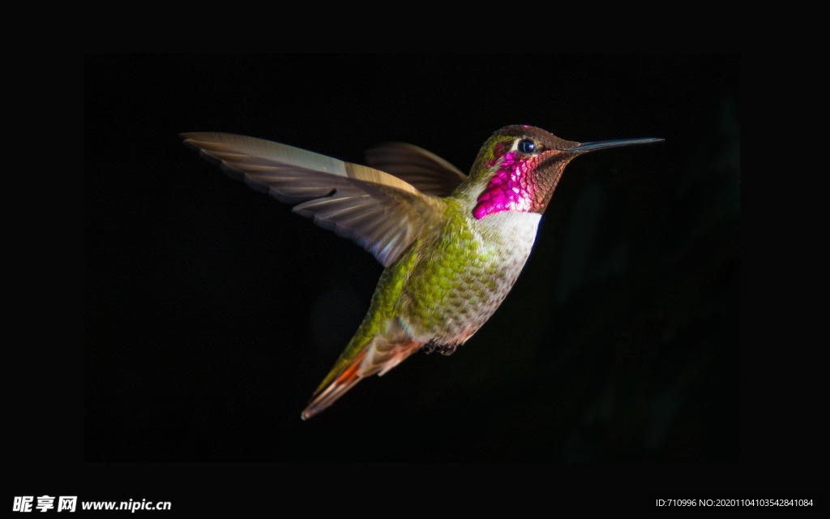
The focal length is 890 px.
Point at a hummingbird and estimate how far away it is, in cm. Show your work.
Position in the image: (416, 231)
Edge pixels: (186, 144), (655, 141)
Size in pixels = √((655 − 186)² + (144 − 141)²) = 469 px
True size ≈ 9.7 cm
Depth = focal length × true size / size in pixels = 890 × 9.7 / 469 = 18.4 cm
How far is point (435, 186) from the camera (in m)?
0.212
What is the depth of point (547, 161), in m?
0.185
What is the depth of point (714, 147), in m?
0.222
